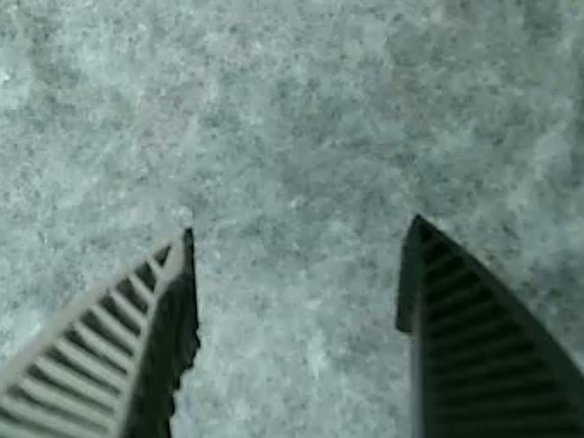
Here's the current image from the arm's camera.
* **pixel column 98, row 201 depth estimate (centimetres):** 15.4
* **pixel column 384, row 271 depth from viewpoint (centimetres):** 14.0
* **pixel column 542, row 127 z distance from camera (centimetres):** 13.1
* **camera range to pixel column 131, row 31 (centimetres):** 14.9
